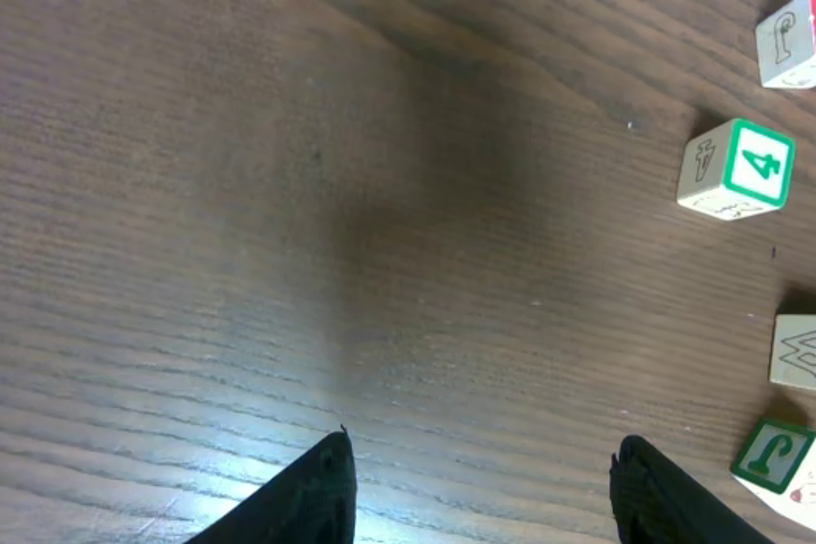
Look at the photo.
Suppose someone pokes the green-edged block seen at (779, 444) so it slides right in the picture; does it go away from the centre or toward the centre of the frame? Away from the centre
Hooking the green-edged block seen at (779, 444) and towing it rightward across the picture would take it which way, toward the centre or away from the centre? Away from the centre
